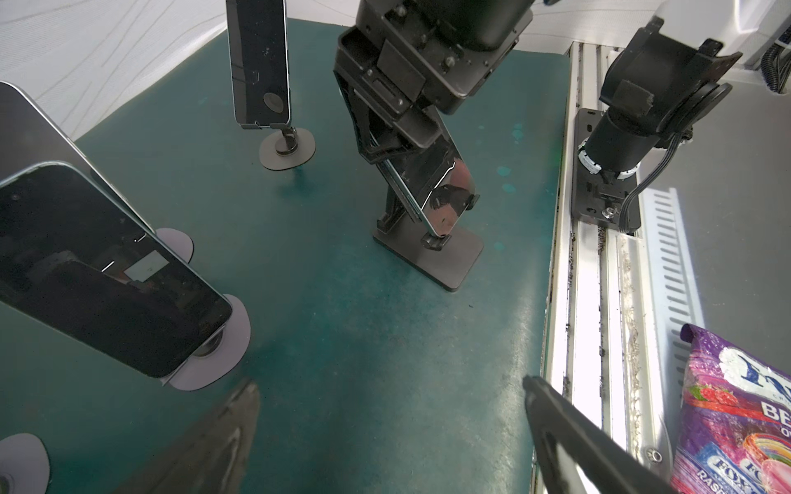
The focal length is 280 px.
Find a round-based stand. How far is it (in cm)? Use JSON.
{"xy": [276, 161], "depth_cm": 39.3}
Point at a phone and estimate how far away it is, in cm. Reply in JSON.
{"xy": [256, 17], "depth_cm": 32.5}
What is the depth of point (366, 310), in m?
0.28
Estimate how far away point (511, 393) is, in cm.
24.0
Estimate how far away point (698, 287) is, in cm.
27.8
